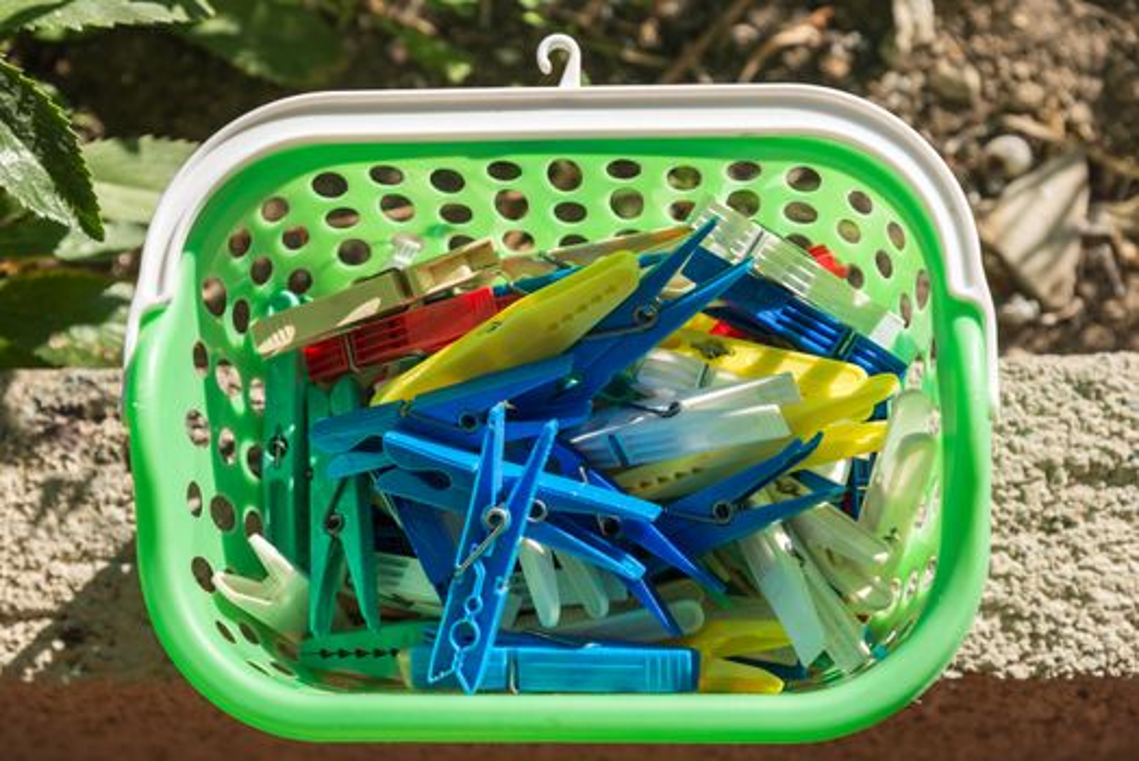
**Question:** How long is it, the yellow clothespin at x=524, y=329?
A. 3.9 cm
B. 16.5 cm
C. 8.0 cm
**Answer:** C.

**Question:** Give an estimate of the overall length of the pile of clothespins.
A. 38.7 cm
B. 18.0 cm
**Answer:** B.

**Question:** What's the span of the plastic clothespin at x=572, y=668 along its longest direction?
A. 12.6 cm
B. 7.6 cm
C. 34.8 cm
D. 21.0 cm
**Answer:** B.

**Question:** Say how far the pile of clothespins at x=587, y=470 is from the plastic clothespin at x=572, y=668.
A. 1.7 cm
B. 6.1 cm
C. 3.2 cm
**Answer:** B.

